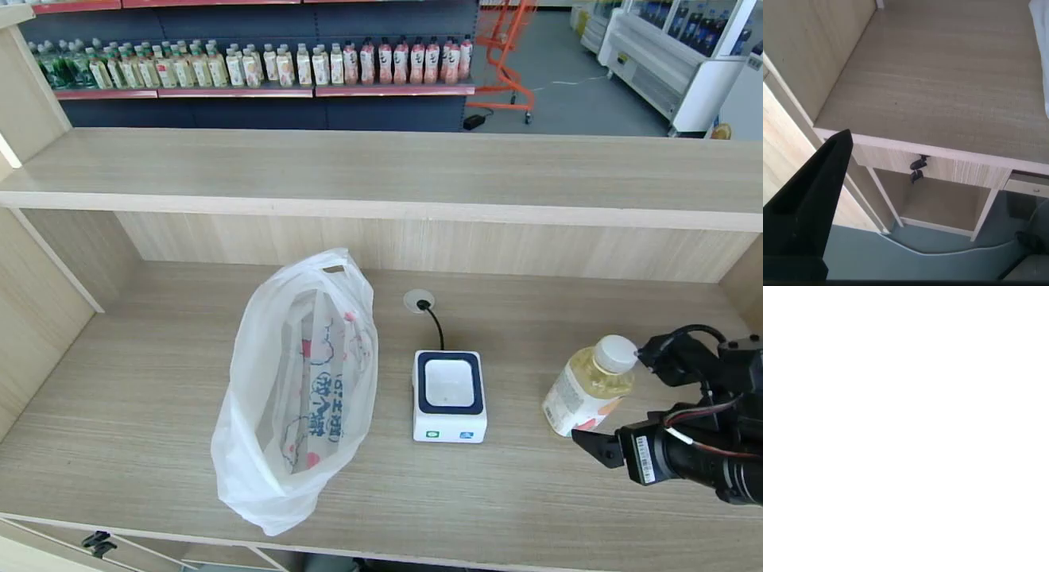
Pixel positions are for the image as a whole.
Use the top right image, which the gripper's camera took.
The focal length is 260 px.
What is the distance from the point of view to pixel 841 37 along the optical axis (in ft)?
1.444

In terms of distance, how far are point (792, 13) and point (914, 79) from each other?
0.192 meters

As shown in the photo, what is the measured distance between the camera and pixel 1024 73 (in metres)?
0.414

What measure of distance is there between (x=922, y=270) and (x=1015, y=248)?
34.6cm

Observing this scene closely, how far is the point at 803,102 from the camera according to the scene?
37.8cm

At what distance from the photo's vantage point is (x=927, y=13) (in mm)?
519

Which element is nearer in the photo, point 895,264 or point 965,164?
point 965,164

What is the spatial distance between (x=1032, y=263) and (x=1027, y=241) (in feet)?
0.255

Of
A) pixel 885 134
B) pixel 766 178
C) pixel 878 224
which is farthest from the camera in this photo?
pixel 878 224

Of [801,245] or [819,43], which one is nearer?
[801,245]

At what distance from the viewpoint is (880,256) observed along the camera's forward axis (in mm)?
952

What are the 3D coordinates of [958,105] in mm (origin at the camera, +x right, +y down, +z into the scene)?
(81, -57, 395)

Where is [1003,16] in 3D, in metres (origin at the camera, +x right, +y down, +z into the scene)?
(0.194, -0.250, 0.494)

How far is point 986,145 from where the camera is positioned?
0.356 meters

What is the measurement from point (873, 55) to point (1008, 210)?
80.6cm

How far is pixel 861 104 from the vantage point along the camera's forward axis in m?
0.418

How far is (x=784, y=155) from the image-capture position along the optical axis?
48.8 cm

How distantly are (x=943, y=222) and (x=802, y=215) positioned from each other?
0.836 m

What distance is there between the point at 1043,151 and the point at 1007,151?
0.049 m

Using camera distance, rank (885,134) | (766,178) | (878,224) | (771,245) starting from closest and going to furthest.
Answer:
(771,245), (885,134), (766,178), (878,224)

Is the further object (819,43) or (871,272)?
(871,272)

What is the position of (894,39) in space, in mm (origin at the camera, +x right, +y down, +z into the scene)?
(-20, -194, 487)

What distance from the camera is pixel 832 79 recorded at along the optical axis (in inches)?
17.29
